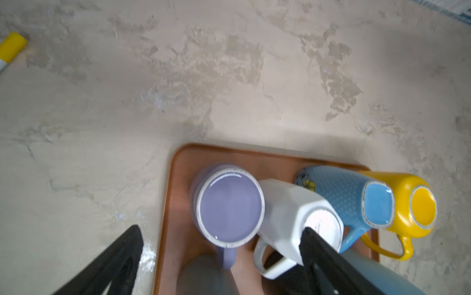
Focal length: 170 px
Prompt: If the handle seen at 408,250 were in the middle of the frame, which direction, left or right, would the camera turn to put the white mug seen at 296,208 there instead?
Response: Left

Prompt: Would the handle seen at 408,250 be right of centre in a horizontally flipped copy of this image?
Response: No

